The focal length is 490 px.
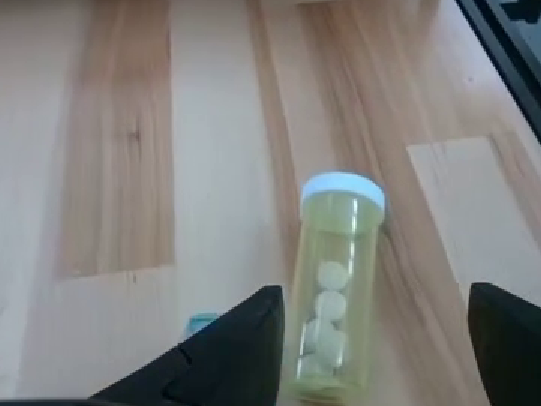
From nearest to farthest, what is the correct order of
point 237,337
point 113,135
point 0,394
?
1. point 237,337
2. point 0,394
3. point 113,135

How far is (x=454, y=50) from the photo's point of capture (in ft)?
0.713

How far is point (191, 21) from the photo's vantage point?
237 millimetres

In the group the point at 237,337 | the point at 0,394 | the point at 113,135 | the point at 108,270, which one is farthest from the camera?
the point at 113,135

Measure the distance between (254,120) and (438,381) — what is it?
119 mm

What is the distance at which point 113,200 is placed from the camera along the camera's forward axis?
17.7 cm

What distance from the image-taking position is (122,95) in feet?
0.686

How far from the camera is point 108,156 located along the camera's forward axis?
0.189m

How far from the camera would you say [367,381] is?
0.433 ft

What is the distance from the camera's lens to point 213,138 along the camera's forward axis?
0.628ft

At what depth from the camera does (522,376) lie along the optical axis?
0.076 m

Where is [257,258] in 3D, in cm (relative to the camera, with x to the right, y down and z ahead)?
(-0.4, 1.8, 15.9)

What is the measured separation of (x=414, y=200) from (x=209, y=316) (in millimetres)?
81

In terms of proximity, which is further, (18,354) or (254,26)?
(254,26)

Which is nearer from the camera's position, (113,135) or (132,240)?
(132,240)

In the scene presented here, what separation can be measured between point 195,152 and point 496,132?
0.118m

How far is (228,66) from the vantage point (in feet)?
0.712

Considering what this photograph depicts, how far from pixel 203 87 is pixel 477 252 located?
0.128 meters

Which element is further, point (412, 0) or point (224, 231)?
point (412, 0)

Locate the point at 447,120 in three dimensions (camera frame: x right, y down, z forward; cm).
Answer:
(7.2, -3.4, 19.1)

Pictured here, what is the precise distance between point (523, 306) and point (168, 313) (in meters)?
0.102

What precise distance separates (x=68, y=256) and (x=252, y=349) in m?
0.105

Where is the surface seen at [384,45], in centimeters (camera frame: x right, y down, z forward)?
(5.3, -7.2, 22.1)
